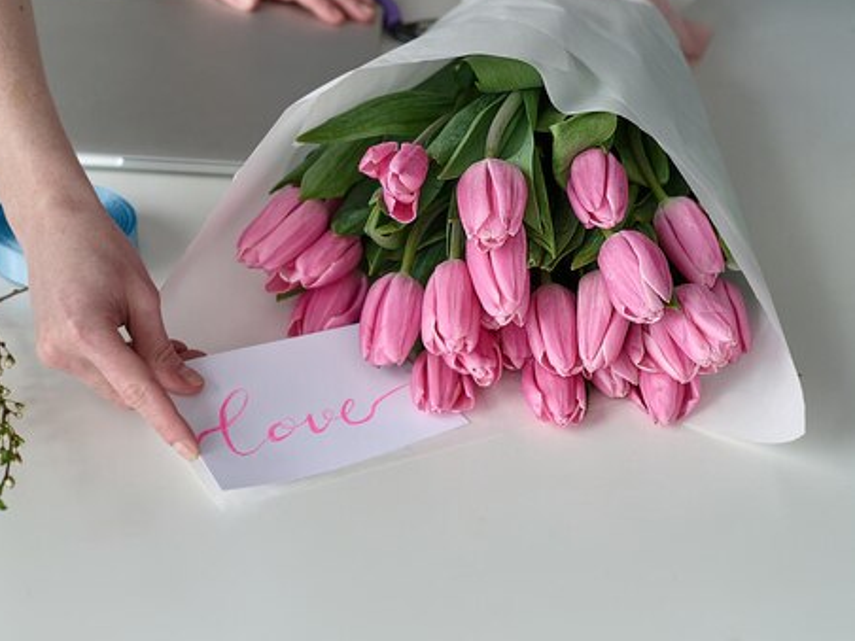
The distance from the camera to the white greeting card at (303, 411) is 1.123 meters.
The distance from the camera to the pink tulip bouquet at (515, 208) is 1.073 meters.
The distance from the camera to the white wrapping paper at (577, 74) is 1.135 meters.
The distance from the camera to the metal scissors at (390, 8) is 1.535 meters.
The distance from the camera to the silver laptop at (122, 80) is 1.397 meters.
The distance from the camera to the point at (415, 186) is 1.090 meters.
